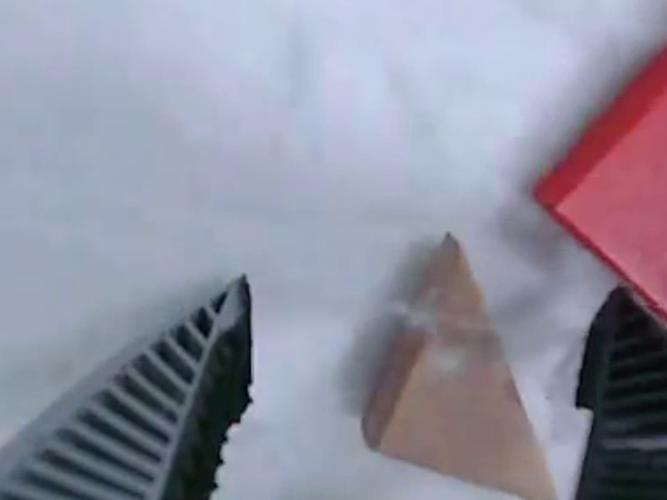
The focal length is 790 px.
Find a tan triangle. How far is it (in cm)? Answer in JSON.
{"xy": [446, 411], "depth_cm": 12.7}
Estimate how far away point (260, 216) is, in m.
0.122
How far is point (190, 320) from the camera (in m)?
0.113
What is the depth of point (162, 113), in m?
0.117
